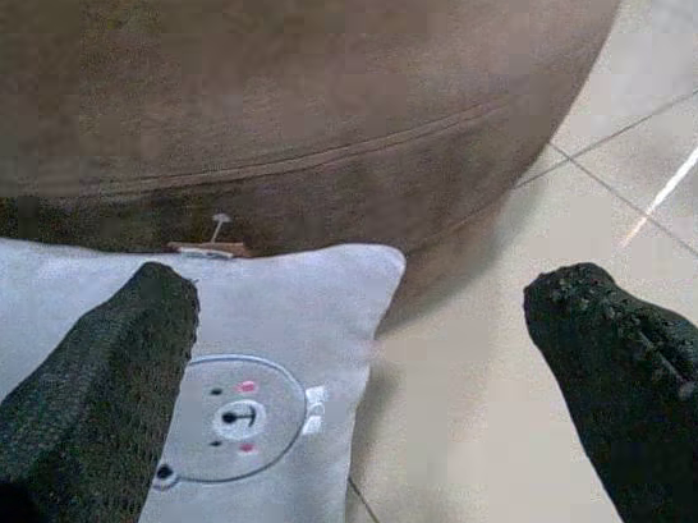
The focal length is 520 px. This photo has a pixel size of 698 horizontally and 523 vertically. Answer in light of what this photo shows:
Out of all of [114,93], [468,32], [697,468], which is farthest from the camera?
[468,32]

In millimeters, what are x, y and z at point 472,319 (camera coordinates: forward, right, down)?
(646, 150, 71)

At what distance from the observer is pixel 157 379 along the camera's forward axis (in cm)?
8.1

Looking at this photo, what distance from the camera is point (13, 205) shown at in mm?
260

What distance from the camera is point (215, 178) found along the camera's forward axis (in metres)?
0.278

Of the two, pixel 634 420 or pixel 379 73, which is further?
pixel 379 73

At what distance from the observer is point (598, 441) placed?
8.6cm

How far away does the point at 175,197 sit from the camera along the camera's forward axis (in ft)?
0.909

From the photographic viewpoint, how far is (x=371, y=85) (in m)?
0.293

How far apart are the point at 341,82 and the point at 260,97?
4.7 centimetres

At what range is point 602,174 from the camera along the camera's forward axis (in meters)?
0.838

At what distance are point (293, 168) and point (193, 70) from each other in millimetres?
73

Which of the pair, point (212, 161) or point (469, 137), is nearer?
point (212, 161)

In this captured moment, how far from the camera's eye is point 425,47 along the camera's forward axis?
0.305 metres

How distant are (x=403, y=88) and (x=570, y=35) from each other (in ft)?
0.506

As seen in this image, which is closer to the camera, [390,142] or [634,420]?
[634,420]

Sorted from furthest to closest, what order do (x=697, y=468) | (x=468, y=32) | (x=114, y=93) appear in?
1. (x=468, y=32)
2. (x=114, y=93)
3. (x=697, y=468)

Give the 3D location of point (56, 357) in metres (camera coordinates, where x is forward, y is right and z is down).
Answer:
(0.068, -0.040, 0.013)

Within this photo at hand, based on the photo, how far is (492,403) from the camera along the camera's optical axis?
1.922ft

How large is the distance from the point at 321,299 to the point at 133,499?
0.212 meters

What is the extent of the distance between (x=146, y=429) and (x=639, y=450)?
71mm

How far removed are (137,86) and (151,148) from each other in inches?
1.30

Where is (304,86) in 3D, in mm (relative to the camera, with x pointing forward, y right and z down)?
(280, -24, -95)
